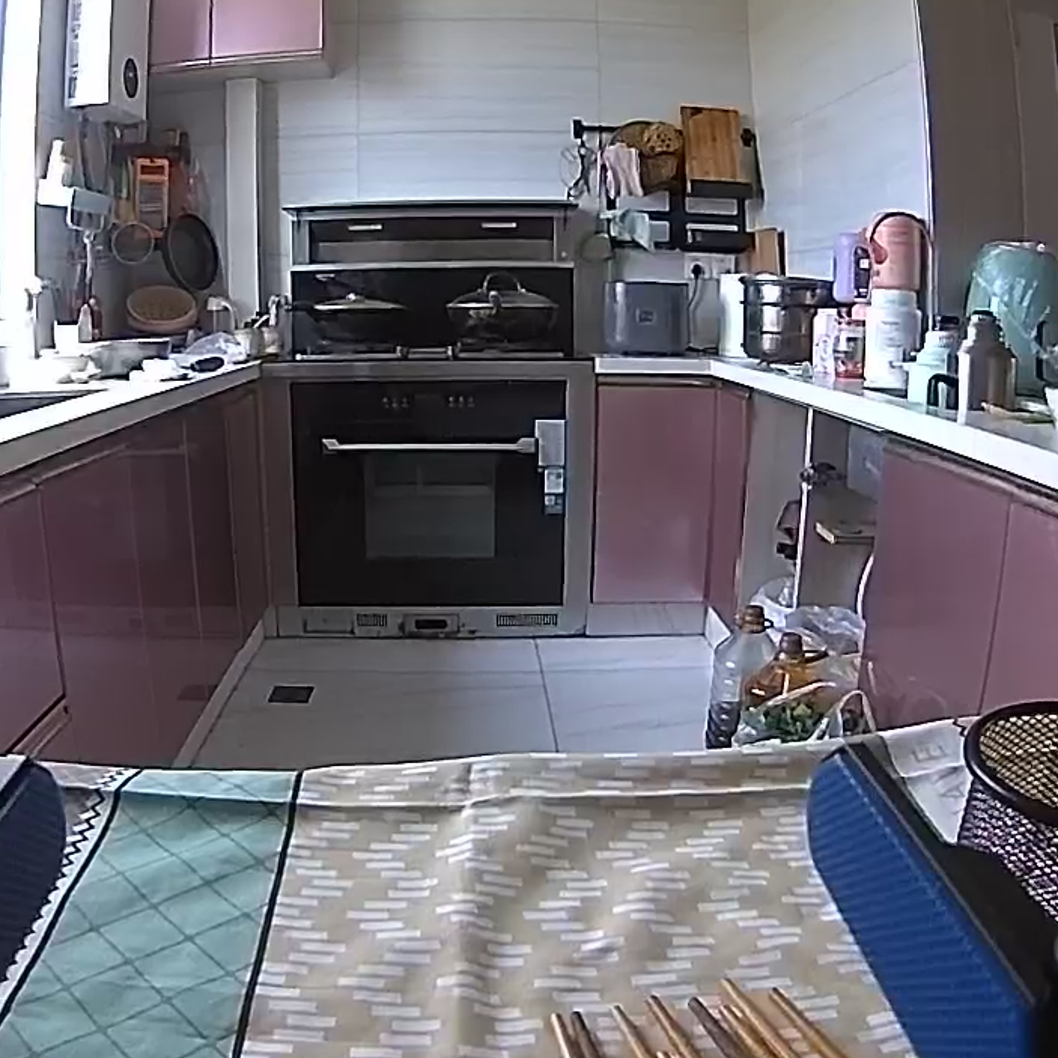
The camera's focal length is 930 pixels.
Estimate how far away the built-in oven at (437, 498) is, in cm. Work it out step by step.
True size: about 83.9 cm
Endpoints: (288, 498), (590, 498)
Apparent size = 590 - 288 = 302 px
Depth = focal length * true size / apparent size = 930 * 83.9 / 302 = 258.4 cm
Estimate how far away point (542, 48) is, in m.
2.806
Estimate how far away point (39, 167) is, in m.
2.218
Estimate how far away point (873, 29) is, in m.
1.845
